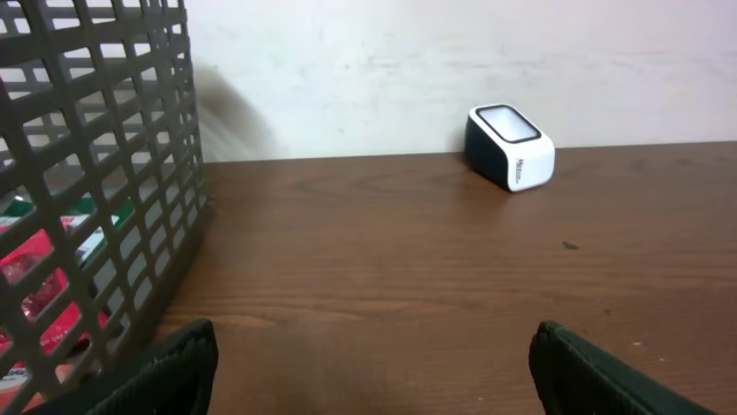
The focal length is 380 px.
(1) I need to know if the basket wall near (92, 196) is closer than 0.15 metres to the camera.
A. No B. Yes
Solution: A
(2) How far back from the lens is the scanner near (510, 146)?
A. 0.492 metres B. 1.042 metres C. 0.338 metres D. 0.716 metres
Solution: A
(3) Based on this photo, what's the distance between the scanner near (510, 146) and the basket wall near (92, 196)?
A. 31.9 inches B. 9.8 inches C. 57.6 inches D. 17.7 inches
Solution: D
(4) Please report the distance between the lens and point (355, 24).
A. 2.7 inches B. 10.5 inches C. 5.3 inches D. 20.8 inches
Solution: D
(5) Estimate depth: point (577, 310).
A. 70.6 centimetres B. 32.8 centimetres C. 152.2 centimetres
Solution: B
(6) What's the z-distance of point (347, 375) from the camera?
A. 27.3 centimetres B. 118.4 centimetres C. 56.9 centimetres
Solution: A
